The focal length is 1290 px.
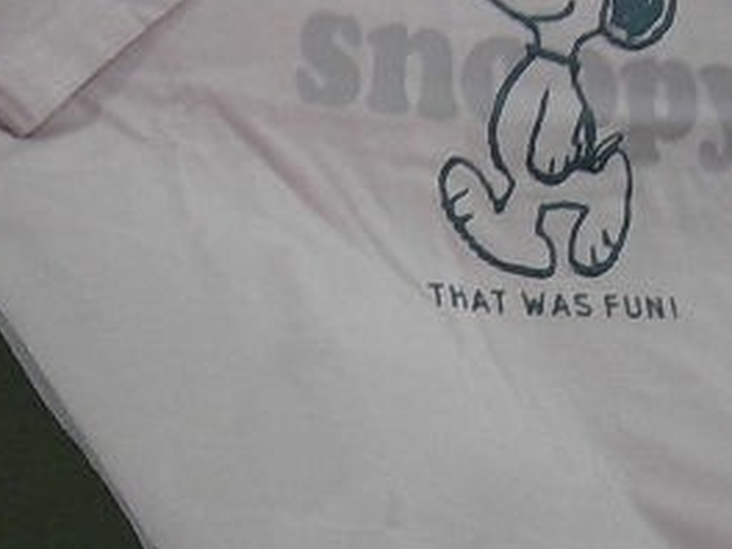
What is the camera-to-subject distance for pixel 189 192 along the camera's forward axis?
0.43 metres

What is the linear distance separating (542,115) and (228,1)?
0.411 feet

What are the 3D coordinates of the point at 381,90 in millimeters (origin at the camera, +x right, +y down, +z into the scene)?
(5, -66, 472)

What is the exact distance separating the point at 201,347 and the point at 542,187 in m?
0.16

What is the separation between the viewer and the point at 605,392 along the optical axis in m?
0.48

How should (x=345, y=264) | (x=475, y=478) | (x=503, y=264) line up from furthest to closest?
(x=503, y=264), (x=345, y=264), (x=475, y=478)

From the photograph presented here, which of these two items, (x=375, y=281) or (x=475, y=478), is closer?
(x=475, y=478)

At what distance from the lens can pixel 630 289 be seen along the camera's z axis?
19.65 inches

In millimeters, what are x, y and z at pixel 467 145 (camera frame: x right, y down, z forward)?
(37, -47, 484)

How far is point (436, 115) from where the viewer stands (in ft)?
1.57

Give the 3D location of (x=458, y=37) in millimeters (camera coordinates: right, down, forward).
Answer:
(34, -87, 487)

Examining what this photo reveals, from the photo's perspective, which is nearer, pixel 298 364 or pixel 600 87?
pixel 298 364

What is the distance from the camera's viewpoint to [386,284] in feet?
1.48

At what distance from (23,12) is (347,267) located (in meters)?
0.13

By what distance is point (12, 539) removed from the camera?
0.45 metres

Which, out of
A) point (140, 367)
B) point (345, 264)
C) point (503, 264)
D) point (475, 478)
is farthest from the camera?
point (503, 264)

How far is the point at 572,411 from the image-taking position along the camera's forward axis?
18.53 inches

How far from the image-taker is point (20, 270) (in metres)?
0.39

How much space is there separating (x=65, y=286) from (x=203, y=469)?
0.07 m

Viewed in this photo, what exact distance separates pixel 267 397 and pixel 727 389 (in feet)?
0.67

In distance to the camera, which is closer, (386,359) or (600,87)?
(386,359)

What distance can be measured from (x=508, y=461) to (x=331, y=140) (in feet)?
0.42

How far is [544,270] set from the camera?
487mm
